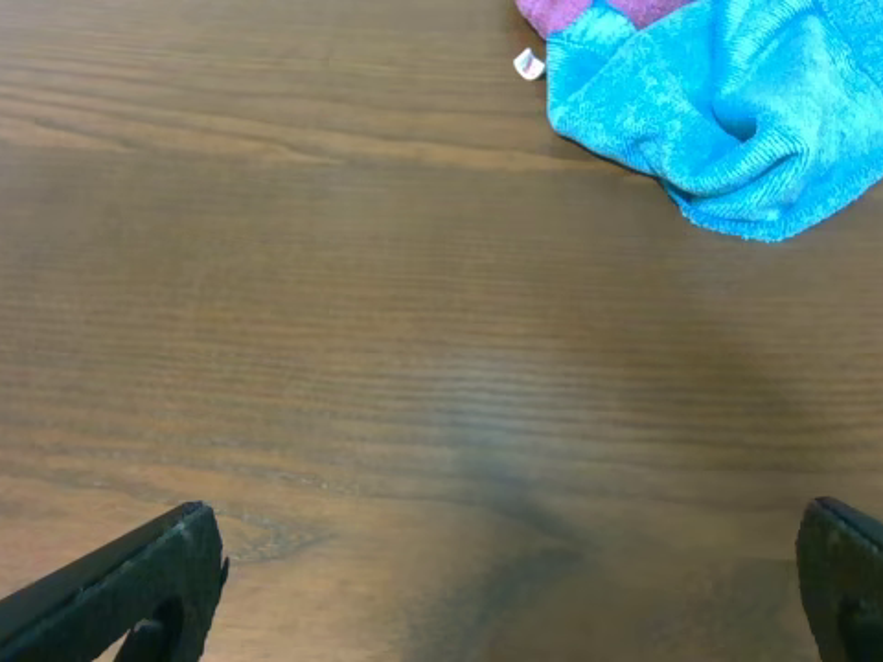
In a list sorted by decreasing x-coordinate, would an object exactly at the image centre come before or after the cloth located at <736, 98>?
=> after
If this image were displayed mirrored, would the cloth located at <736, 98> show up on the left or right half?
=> left
